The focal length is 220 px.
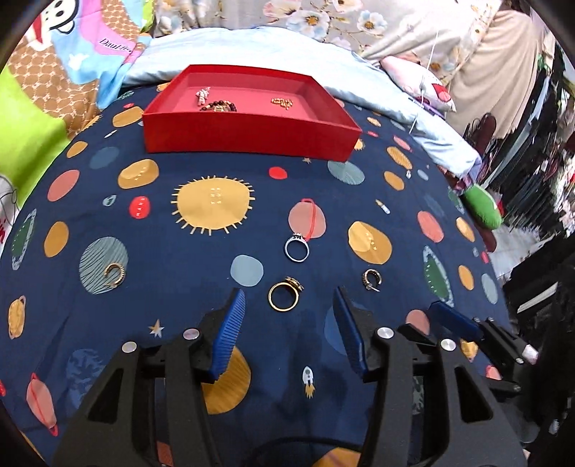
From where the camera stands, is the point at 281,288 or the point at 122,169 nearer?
the point at 281,288

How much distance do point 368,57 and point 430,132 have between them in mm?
789

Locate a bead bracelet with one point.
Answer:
[219,106]

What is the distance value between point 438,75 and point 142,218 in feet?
5.113

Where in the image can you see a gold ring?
[283, 295]

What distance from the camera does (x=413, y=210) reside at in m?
0.250

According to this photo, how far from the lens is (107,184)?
161mm

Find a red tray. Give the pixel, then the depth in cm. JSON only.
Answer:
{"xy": [247, 135], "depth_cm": 20.9}

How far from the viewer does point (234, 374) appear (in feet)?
0.365

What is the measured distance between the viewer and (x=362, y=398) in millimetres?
116

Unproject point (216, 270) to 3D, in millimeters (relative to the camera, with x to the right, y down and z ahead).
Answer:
(-50, 26, 148)

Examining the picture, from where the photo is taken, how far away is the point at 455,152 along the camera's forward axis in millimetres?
546

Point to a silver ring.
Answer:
[297,248]

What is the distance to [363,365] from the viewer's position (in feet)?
0.211

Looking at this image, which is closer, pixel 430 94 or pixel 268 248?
pixel 268 248

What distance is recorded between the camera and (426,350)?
6.8 centimetres

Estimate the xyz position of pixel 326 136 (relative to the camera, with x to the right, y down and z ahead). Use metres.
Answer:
(0.043, -0.107, 0.226)

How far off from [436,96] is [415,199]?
1.002 meters

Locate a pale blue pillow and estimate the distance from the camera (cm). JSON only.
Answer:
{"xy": [251, 50], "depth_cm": 49.3}

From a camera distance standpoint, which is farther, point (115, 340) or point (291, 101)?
point (291, 101)

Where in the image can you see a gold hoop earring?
[371,279]

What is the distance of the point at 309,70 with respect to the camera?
1.466 ft

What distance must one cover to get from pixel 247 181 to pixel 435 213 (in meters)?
0.258
